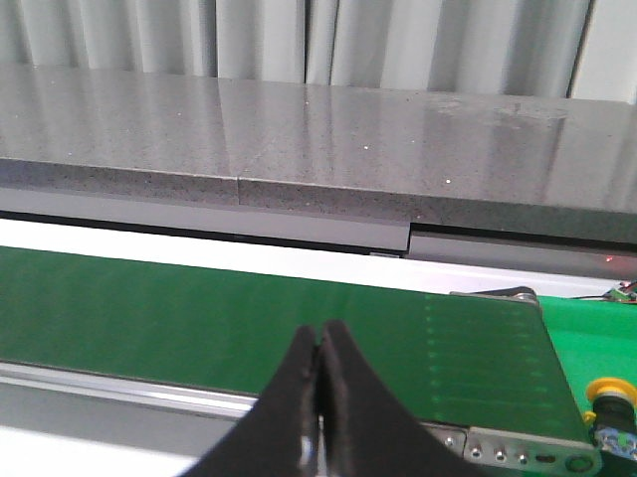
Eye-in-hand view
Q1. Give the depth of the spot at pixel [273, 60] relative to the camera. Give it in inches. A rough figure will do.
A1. 42 in

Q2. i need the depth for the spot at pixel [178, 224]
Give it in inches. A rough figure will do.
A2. 26 in

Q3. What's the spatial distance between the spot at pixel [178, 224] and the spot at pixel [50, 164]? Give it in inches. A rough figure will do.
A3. 7 in

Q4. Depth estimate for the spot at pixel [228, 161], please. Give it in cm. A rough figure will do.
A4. 66 cm

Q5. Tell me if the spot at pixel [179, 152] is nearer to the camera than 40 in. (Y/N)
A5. Y

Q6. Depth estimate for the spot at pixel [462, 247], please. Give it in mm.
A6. 617 mm

